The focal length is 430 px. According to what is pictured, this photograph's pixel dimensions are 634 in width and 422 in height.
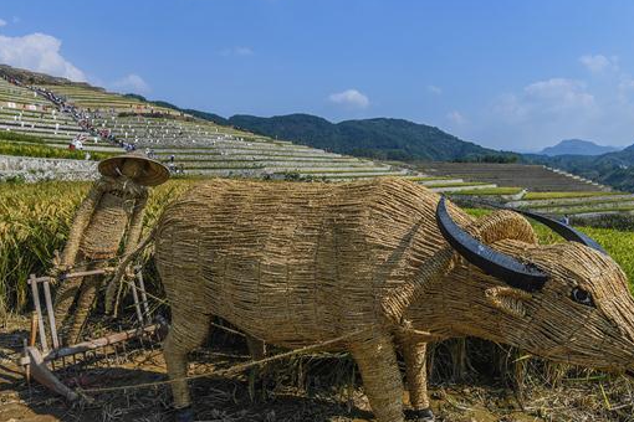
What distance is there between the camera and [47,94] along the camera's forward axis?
50.4 metres

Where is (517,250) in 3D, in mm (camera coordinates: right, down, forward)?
(1037, 203, 2055)

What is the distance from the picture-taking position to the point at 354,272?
230 centimetres

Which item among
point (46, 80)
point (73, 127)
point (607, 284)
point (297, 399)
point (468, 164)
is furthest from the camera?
point (46, 80)

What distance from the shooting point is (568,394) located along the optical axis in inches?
112

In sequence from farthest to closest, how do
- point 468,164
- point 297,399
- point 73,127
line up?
point 468,164 > point 73,127 > point 297,399

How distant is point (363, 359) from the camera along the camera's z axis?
2378mm

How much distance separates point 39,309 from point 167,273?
1.45 metres

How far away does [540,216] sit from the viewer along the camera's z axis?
2420mm

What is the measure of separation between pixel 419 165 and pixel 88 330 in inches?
1834

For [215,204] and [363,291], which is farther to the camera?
[215,204]

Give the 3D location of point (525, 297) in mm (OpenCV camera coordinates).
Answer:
(985, 407, 1891)

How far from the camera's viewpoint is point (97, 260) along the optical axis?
429 cm

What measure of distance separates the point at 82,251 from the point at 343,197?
9.13 ft

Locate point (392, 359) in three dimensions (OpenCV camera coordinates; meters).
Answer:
(0.44, 0.81, 2.36)

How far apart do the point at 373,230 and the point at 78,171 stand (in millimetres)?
18725

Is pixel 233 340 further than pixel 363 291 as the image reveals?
Yes

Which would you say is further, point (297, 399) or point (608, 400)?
point (297, 399)

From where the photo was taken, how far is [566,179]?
37.6 m

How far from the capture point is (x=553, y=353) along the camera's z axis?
1872 millimetres

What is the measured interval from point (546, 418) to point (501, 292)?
140cm

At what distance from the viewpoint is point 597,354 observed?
5.79ft

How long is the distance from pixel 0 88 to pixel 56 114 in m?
12.9
